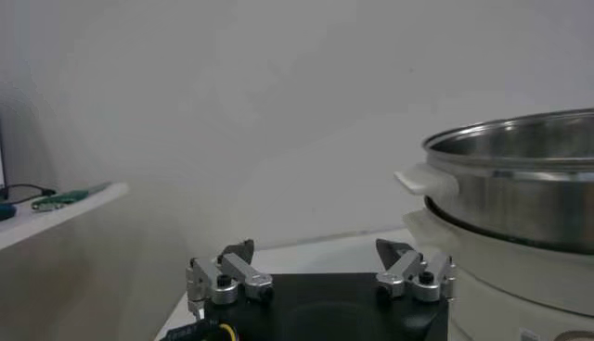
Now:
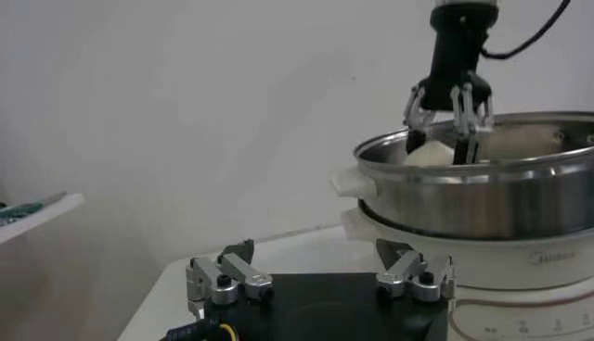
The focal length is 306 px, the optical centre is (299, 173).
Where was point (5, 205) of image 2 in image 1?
[54, 192]
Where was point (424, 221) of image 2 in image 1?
[523, 227]
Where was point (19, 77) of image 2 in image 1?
[74, 66]
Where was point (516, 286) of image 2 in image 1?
out of view
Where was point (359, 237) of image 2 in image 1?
[430, 242]
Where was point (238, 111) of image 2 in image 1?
[284, 103]
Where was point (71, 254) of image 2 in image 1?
[112, 243]
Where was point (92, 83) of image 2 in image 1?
[140, 73]
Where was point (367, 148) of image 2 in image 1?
[434, 142]
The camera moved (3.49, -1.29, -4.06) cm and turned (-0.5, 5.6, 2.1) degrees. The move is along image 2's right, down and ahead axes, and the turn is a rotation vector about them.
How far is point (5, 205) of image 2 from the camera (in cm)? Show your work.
Same point in image 1: (54, 192)
Lens distortion: small
Corrected for the turn = (54, 192) rotated by (0.5, -5.6, -2.1) degrees = (2, 201)
Shift in y = 201 - 205 = -4 px, too small to triangulate
Depth ~ 62.6 cm
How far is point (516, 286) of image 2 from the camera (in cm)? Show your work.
Same point in image 1: out of view, so can't triangulate
Depth ~ 28.2 cm
